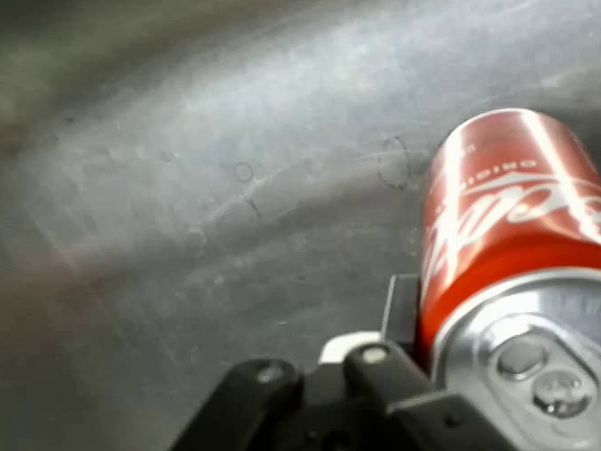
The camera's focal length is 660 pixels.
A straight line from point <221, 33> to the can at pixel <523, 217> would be 13.0 centimeters long.
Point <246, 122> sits 23.2 centimeters from the camera.
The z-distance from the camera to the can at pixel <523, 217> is 13.6 centimeters.
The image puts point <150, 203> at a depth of 25.1 centimeters.
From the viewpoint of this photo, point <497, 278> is 12.6 centimeters away.
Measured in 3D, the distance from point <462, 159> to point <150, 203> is 12.2 centimeters.
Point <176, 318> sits 26.3 centimeters from the camera.
